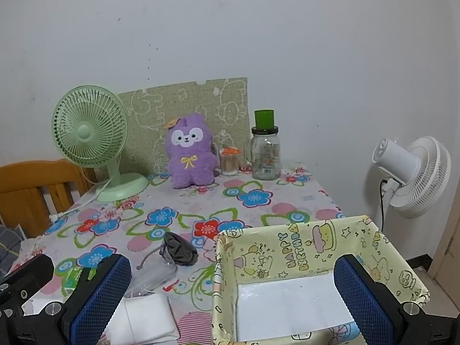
[request] Is the green lid or the yellow box the nearer one? Tell me briefly.
[reply] The yellow box.
[request] Between the purple plush toy at pixel (187, 145) and the yellow box at pixel (301, 250), what's the distance? Report lengths in millimetres. Tell me briefly.
[reply] It's about 463 millimetres.
[request] Estimate the purple plush toy's real width, not how big it looks in the image. Report lengths in millimetres. Tell me briefly.
[reply] I'd estimate 125 millimetres.
[request] Work out how far the purple plush toy is from the camera's viewpoint. Report lengths in millimetres. Tell me briefly.
[reply] Close to 656 millimetres.
